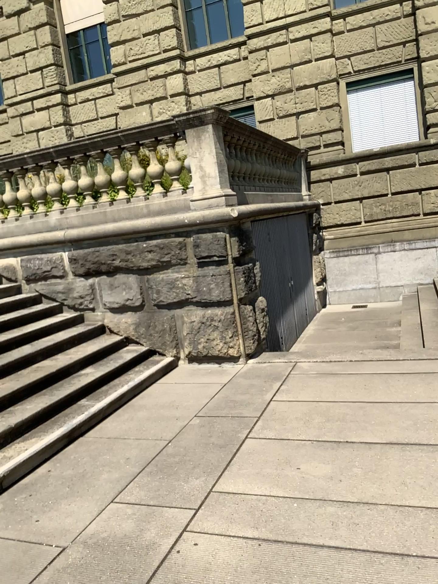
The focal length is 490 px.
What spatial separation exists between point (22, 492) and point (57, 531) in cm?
66

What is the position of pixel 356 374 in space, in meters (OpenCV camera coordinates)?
(1.35, 0.87, 4.77)

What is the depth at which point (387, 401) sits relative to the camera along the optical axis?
4.01 m

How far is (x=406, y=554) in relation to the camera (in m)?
2.22

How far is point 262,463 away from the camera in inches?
128

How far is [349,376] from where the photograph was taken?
474 cm

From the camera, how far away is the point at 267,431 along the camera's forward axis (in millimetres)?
3736

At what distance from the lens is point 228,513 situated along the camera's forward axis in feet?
8.93

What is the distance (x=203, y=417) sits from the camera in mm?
4168

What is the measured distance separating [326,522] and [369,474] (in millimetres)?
545

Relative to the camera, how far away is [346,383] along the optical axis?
15.0 feet

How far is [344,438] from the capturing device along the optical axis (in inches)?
136

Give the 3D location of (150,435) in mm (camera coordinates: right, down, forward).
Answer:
(-542, 1208, 3928)

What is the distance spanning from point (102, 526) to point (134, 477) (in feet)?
1.77

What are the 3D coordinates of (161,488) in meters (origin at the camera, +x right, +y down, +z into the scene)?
(-0.35, 1.28, 3.09)
